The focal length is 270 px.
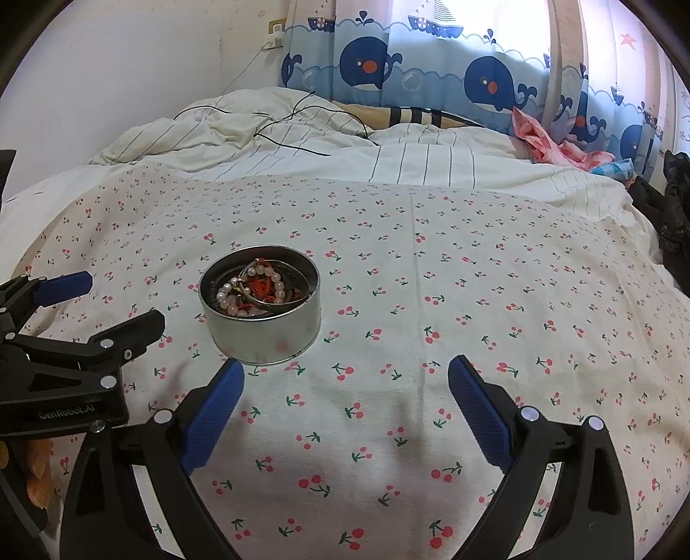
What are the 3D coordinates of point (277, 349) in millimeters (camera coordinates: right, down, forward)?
(-50, 44, 184)

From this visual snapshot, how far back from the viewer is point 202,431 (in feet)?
0.22

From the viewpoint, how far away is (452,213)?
36.3cm

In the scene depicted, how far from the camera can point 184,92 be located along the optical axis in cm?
60.9

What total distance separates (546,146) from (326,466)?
936 millimetres

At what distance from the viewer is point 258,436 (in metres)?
0.14

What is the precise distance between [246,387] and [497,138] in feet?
3.19

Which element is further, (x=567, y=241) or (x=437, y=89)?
(x=437, y=89)

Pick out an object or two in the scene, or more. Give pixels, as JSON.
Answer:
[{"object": "jewelry", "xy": [255, 290]}]

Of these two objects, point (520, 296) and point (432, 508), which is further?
point (520, 296)

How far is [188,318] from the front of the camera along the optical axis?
0.21 m

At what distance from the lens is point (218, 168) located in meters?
0.57

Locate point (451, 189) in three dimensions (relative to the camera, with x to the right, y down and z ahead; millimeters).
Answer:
(187, -177, 421)

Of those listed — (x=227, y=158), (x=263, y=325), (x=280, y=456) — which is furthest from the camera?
(x=227, y=158)

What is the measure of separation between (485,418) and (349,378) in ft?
0.37

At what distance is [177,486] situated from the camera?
1.52 inches

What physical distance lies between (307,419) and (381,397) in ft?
0.16

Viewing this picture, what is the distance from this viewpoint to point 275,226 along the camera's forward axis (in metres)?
0.34
